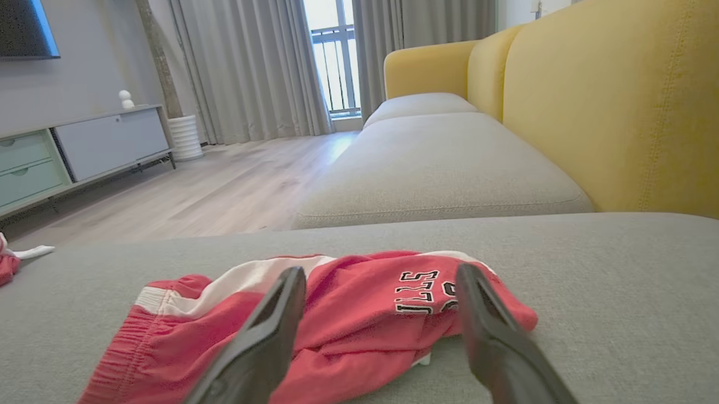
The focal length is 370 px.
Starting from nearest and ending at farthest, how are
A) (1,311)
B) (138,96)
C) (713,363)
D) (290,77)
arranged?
(713,363) < (1,311) < (138,96) < (290,77)

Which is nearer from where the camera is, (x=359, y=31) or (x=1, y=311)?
(x=1, y=311)

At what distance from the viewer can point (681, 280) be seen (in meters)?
0.29

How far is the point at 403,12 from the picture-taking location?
3.52m

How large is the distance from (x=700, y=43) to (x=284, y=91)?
12.282 feet

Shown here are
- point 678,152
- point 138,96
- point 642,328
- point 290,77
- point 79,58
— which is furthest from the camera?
point 290,77

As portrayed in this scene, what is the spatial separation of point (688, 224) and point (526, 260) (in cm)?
22.8

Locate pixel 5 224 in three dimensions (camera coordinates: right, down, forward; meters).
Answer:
(-2.056, 0.130, 2.149)

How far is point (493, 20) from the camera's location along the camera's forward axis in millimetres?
3426

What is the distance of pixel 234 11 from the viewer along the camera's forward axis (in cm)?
373.1

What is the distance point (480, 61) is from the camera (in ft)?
6.98

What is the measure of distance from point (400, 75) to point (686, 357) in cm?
283.3

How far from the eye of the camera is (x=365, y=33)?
11.888ft

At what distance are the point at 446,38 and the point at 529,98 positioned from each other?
2.65m

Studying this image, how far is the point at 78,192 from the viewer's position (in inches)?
106.93

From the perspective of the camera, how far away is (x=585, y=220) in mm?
432

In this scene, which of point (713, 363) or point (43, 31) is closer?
point (713, 363)

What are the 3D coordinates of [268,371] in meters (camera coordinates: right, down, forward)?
(-0.020, 0.037, 0.078)

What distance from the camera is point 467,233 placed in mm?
422

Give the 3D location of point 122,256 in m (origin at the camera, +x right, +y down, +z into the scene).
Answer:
(-0.312, 0.073, 0.488)

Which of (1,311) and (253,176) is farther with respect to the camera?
(253,176)

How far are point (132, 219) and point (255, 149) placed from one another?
1.69m

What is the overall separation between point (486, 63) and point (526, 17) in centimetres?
75.9
